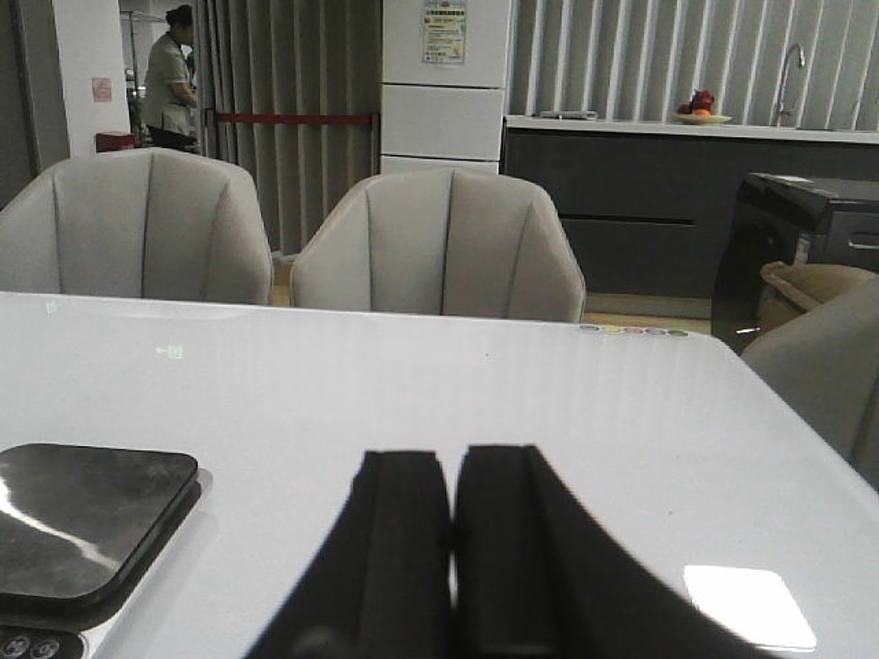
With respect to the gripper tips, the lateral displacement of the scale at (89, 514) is 204 millimeters to the left.
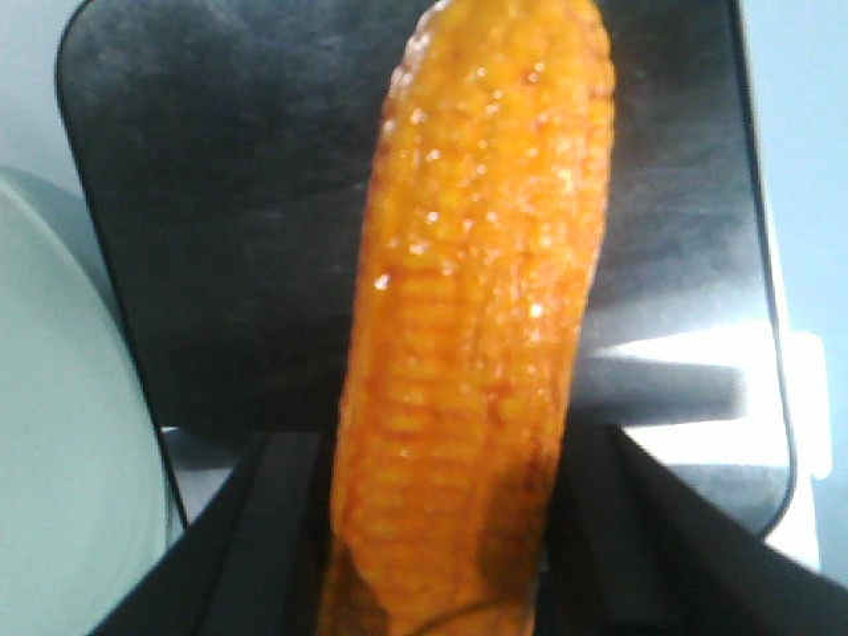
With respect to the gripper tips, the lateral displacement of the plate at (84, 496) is 103 millimeters to the left.
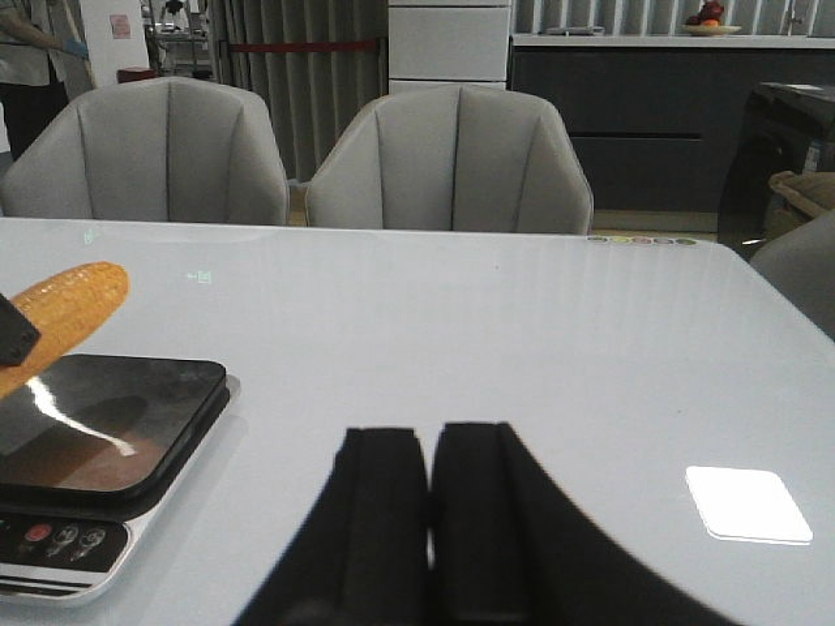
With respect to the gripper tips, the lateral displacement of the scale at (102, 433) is 190 millimeters to the left.
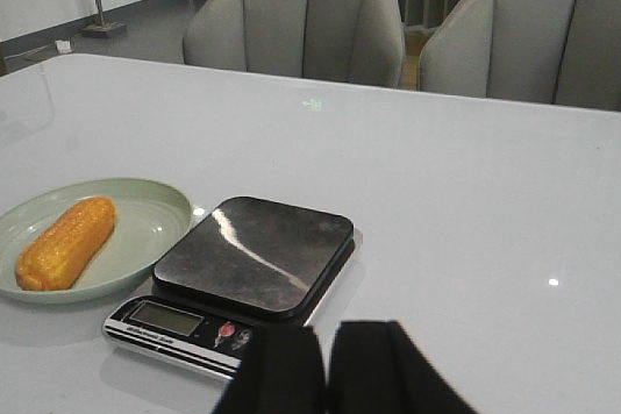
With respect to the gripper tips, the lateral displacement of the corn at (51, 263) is 222 millimeters to the left.
